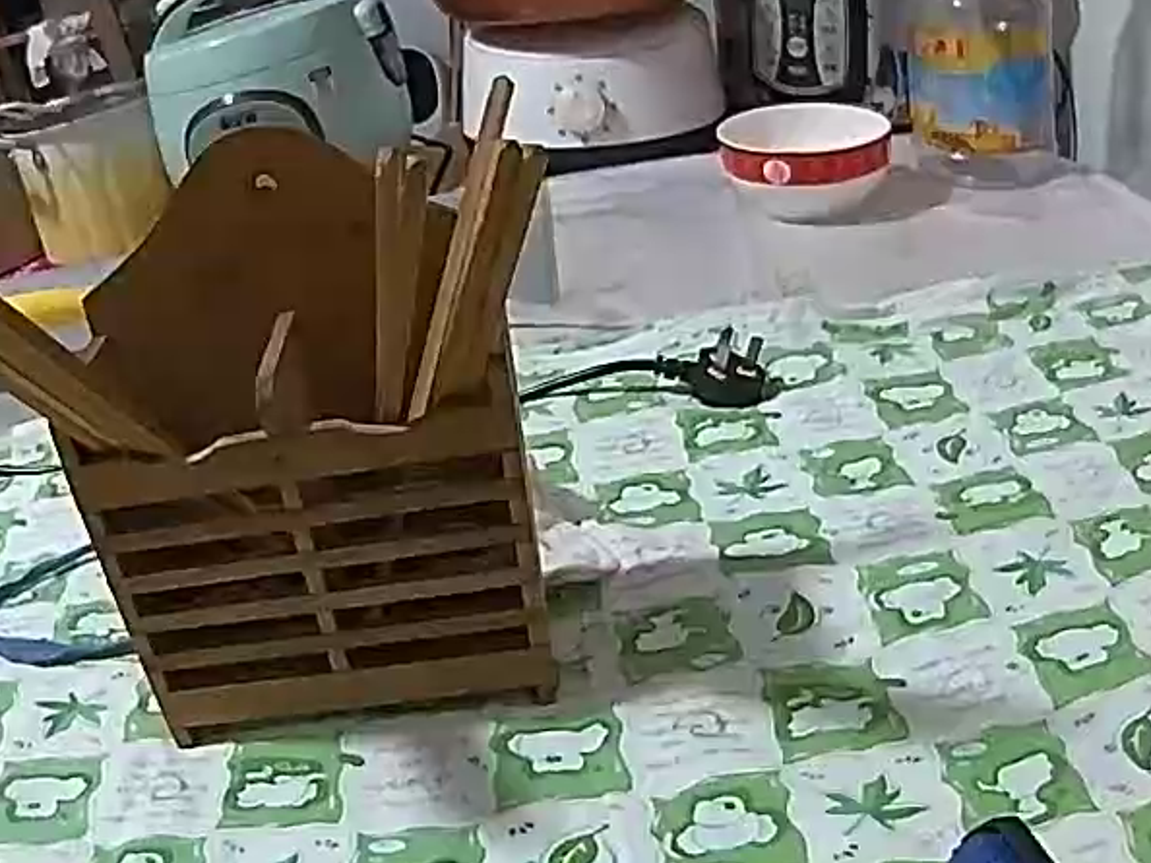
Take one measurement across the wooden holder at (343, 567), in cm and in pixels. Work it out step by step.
True span ≈ 14.4 cm
Edges: (118, 602), (534, 522)
Span in the image = √((534 - 118)² + (602 - 522)²) = 424 px
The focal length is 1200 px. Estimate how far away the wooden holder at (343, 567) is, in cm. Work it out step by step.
Depth = focal length × true span / span in the image = 1200 × 14.4 / 424 = 40.8 cm
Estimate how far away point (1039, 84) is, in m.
0.733
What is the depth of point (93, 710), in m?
0.445
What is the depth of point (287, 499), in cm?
37.2
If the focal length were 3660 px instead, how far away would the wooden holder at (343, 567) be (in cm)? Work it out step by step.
Depth = focal length × true span / span in the image = 3660 × 14.4 / 424 = 124.3 cm
